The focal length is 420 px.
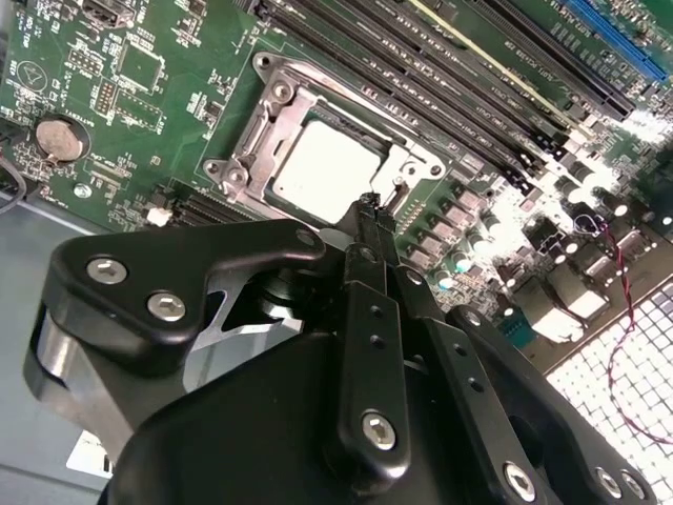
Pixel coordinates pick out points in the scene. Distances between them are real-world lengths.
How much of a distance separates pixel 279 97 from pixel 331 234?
0.077m

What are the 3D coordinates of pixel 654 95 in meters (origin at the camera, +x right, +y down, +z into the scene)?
(0.145, -0.070, 0.186)

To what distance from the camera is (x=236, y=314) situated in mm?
105

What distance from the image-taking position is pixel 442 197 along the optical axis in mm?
214

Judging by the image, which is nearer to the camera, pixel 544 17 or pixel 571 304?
pixel 544 17

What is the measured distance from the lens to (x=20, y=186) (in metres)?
0.194

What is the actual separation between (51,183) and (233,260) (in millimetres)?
173

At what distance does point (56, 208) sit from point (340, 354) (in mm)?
206

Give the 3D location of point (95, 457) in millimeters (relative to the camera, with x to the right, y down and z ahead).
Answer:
(-84, 73, 144)

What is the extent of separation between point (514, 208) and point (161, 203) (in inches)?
6.98

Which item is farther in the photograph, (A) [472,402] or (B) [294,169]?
(B) [294,169]

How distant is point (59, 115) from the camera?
0.188 m

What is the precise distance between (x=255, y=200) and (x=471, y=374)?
0.503 ft

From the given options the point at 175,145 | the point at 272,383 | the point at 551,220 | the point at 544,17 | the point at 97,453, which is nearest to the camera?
the point at 272,383

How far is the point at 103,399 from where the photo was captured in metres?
0.067

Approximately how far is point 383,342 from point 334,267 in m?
0.036

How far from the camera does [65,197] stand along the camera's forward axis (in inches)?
8.38

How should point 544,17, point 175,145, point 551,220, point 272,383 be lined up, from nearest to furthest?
1. point 272,383
2. point 544,17
3. point 175,145
4. point 551,220

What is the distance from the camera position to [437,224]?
0.215m

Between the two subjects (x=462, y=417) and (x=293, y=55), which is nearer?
(x=462, y=417)

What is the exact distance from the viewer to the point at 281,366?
7.7 cm

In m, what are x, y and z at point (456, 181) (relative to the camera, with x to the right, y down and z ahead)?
(0.061, -0.035, 0.209)

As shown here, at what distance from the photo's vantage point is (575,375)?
0.218 meters
